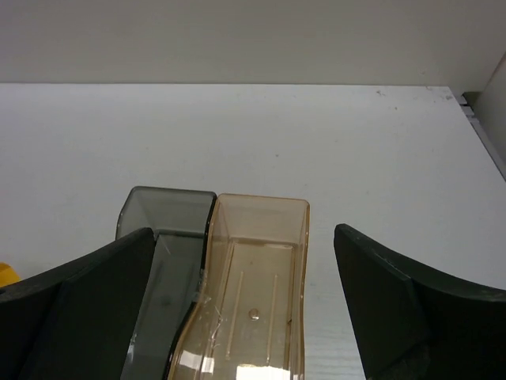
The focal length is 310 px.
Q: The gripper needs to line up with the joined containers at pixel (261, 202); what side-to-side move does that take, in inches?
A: My estimate is 0.5 in right.
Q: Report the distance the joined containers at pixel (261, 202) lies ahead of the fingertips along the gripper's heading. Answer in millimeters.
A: That'd be 90 mm.
